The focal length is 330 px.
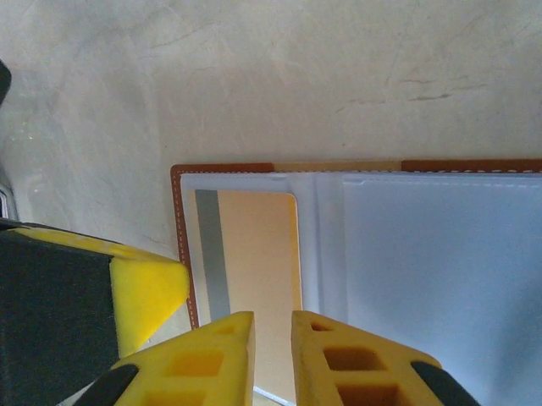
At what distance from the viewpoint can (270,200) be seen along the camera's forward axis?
0.122m

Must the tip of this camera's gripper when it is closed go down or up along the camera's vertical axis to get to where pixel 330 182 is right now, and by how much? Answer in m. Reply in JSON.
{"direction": "up", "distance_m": 0.042}

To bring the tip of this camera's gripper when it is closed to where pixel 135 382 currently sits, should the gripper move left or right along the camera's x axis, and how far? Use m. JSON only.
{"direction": "left", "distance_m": 0.025}

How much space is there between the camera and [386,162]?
98mm

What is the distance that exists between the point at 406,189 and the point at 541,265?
35mm

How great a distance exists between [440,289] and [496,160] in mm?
37

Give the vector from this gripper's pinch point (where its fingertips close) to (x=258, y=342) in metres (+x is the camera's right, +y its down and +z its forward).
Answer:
(-0.005, 0.025, 0.050)

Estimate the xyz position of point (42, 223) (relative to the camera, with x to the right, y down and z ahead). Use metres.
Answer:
(-0.188, 0.016, 0.276)

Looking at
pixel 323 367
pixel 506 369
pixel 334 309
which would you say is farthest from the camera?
pixel 334 309

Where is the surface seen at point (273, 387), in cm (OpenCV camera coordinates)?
(0.3, 8.2, 14.8)

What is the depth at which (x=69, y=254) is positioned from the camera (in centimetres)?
10.2

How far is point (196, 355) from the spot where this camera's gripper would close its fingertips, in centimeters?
2.7

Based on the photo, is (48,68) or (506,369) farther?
(48,68)

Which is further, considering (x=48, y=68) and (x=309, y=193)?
(x=48, y=68)

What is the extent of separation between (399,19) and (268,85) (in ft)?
0.152

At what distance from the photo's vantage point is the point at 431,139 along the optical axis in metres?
0.090

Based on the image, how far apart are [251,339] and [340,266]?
0.130ft

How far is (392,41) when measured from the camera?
0.091m

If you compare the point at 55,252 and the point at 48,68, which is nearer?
the point at 55,252

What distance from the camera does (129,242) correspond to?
19.7 centimetres

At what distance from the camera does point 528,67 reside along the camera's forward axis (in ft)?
0.246

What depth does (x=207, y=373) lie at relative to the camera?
0.071 meters

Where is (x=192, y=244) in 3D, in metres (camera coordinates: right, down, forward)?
(-0.036, 0.020, 0.160)

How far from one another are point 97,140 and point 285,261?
141mm

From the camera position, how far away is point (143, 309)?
115 millimetres

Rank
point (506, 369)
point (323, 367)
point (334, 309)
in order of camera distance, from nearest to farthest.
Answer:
point (323, 367) < point (506, 369) < point (334, 309)
